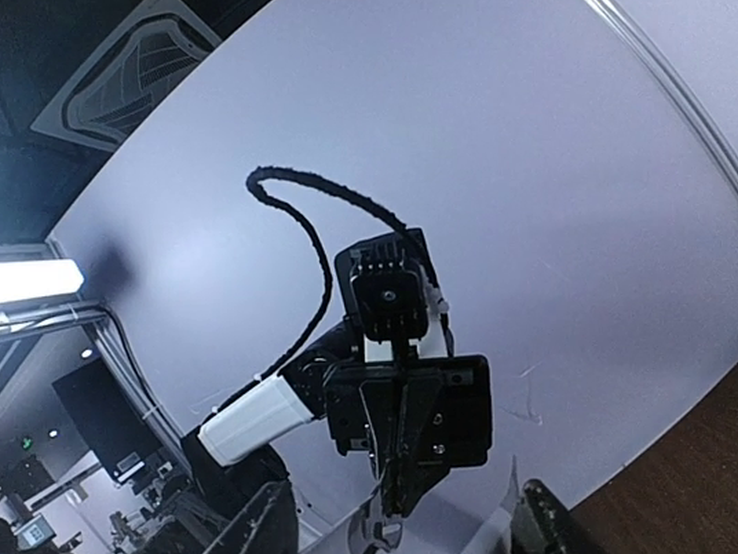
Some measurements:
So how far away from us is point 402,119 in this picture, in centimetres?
The depth is 66.6 centimetres.
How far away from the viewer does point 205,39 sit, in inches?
Its depth is about 94.5 inches.
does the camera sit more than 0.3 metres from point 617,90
yes
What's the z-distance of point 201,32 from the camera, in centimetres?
Around 233.0 centimetres.
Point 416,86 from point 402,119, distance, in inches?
approx 2.2 inches
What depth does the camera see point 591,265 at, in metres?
Maybe 0.641 metres.
